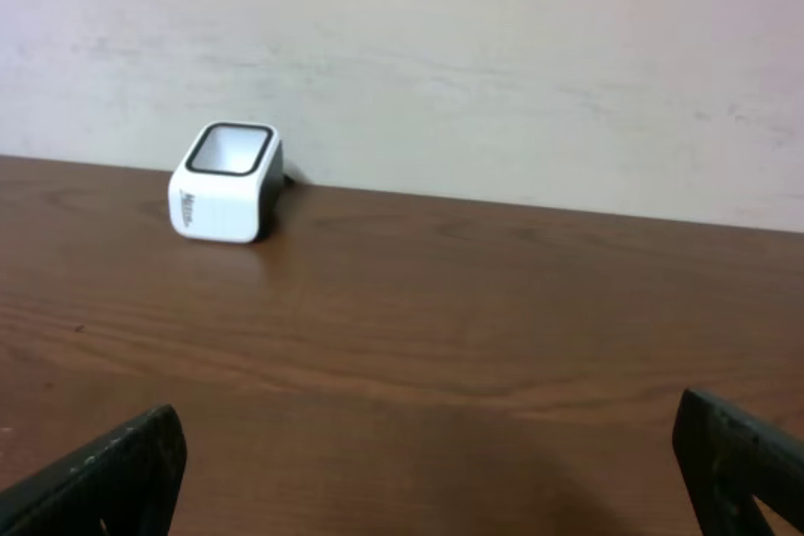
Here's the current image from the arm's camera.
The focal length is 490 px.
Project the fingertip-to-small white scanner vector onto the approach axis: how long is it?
15.0 inches
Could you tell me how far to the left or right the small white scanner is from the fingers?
left by 7.2 inches
